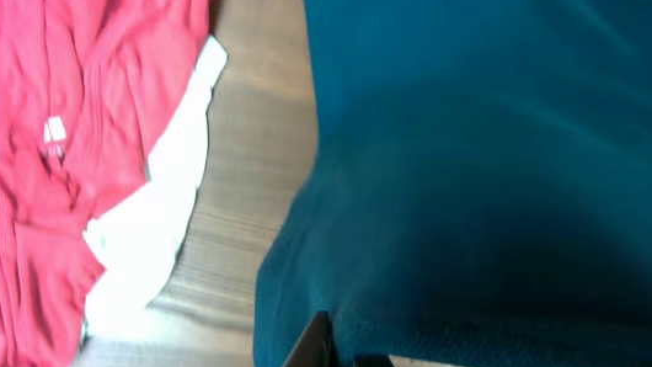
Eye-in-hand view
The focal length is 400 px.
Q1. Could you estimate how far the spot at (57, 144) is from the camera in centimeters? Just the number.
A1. 35.6

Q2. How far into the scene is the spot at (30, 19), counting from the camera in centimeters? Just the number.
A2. 33.1

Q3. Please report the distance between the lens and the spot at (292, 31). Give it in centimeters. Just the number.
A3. 37.7

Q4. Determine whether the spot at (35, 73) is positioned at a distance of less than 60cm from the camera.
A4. Yes

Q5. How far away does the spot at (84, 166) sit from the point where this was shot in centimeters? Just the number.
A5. 36.2

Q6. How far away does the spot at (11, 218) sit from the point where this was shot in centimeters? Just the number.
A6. 35.7

